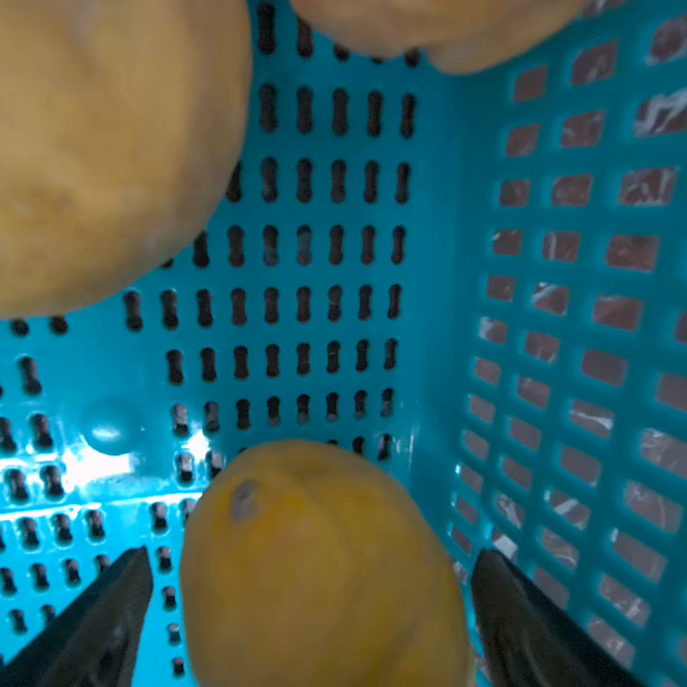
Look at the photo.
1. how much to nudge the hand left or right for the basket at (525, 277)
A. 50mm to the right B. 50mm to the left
A
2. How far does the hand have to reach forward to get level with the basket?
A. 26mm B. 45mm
A
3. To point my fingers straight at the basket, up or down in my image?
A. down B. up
B
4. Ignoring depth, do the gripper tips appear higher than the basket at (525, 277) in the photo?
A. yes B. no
B
